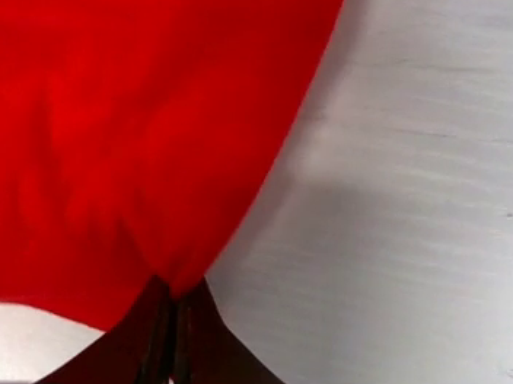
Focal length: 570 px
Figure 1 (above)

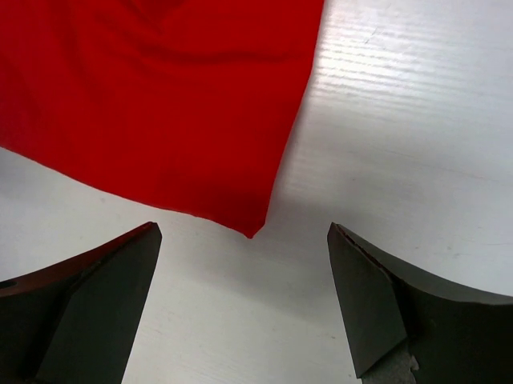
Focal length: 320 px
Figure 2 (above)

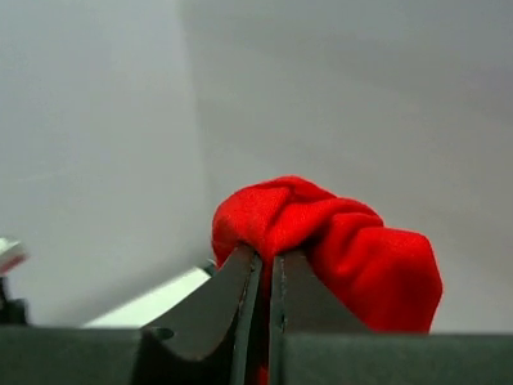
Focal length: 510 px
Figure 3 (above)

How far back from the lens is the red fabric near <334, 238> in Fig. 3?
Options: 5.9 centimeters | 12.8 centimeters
12.8 centimeters
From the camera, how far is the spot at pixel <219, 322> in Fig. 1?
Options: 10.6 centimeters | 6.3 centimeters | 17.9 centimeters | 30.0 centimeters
10.6 centimeters
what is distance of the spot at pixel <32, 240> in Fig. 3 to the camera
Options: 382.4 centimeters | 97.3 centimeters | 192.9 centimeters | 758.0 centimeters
97.3 centimeters
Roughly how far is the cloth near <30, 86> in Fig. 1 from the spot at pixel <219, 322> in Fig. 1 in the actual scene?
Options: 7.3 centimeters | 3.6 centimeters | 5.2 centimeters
7.3 centimeters
